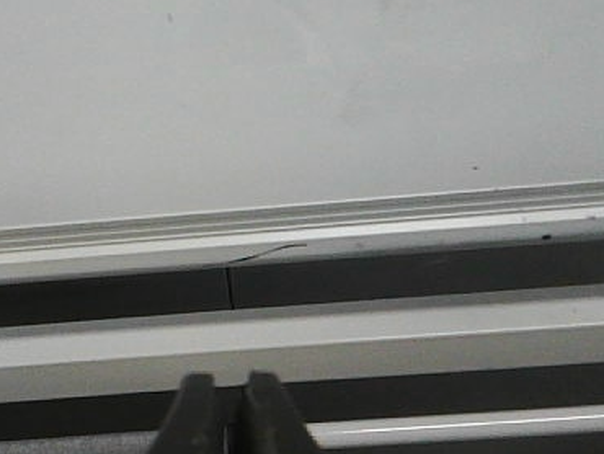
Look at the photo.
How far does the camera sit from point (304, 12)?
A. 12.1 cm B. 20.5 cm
B
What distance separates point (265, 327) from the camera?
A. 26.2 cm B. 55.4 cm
A
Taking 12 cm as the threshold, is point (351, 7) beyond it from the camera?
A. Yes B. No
A
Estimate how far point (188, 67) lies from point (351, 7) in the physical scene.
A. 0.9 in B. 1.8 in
B
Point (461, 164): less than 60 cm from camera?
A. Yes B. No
A
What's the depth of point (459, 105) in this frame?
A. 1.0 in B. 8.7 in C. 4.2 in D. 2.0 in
B
